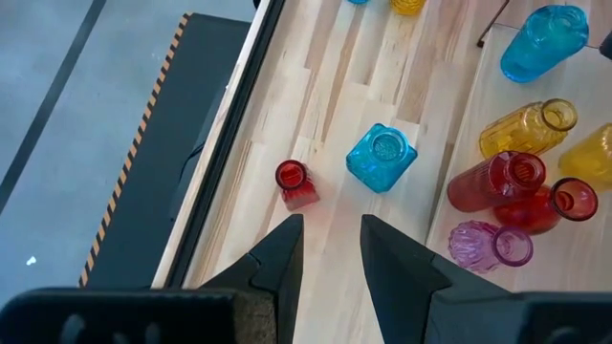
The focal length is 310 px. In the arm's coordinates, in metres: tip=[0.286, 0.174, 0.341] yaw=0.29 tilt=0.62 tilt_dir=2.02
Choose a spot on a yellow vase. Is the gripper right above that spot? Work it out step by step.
Yellow vase: pixel (585, 162)
Going straight down, the gripper lands at: (343, 252)
Gap right in the picture ≈ 0.291 m
Gap up in the picture ≈ 0.100 m
Picture right, in the arm's axes = (cos(yaw), sin(yaw)) = (cos(0.29), sin(0.29)) = (0.958, 0.286)
Picture up, in the arm's axes = (-sin(yaw), cos(yaw)) = (-0.286, 0.958)
Move = gap right × picture right + gap up × picture up = 0.291 × (0.958, 0.286) + 0.100 × (-0.286, 0.958) = (0.250, 0.179) m
Target = tip + move = (0.286, 0.174) + (0.250, 0.179) = (0.536, 0.353) m
Distance to move = √(0.250² + 0.179²) = 0.307 m
Lined up (within 0.02 m)? 0.307 ≥ 0.02, so no
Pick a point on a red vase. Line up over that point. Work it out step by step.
Red vase: pixel (294, 181)
Going straight down, the gripper lands at: (343, 252)
Gap right in the picture ≈ -0.055 m
Gap up in the picture ≈ 0.079 m
Picture right, in the arm's axes = (cos(yaw), sin(yaw)) = (cos(0.29), sin(0.29)) = (0.958, 0.286)
Picture up, in the arm's axes = (-sin(yaw), cos(yaw)) = (-0.286, 0.958)
Move = gap right × picture right + gap up × picture up = -0.055 × (0.958, 0.286) + 0.079 × (-0.286, 0.958) = (-0.075, 0.060) m
Target = tip + move = (0.286, 0.174) + (-0.075, 0.060) = (0.211, 0.234) m
Distance to move = √((-0.075)² + 0.060²) = 0.096 m
Lined up already (within 0.02 m)? 0.096 ≥ 0.02, so no
